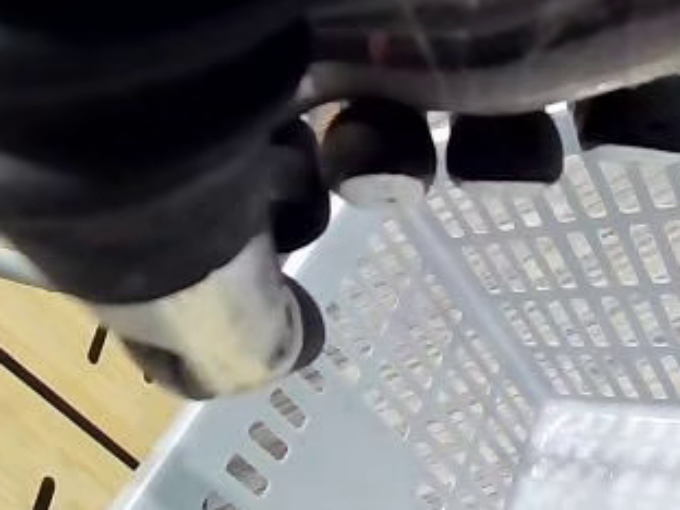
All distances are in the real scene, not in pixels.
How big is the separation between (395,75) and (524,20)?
21 mm

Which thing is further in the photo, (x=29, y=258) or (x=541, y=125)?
(x=541, y=125)

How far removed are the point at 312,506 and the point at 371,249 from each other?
11.0 centimetres

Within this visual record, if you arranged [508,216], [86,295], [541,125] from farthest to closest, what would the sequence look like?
[508,216] > [541,125] > [86,295]

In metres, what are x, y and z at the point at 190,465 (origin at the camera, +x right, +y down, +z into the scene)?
(-0.051, 0.072, 0.239)

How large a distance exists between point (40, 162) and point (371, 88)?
0.05 meters

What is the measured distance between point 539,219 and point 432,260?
5.8 centimetres

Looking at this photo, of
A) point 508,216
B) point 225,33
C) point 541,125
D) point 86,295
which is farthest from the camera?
point 508,216

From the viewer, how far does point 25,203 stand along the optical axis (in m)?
0.07

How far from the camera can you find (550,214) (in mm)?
301

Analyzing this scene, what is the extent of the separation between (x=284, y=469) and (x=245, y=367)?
0.18 meters

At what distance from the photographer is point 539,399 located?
0.40 meters

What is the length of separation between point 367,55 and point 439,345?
26.5 centimetres

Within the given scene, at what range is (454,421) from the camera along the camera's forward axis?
344 mm

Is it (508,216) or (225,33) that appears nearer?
(225,33)

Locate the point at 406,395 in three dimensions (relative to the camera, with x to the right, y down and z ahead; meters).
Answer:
(0.032, 0.066, 0.320)

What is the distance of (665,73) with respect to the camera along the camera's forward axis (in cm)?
7.6

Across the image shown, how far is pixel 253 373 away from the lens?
10.6 centimetres

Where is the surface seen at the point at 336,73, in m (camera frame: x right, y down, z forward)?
(0.000, -0.026, 0.091)

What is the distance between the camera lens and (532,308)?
1.161 ft

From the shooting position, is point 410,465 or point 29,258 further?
point 410,465

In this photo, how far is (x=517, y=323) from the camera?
1.201ft

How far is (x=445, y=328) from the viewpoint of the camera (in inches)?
13.48
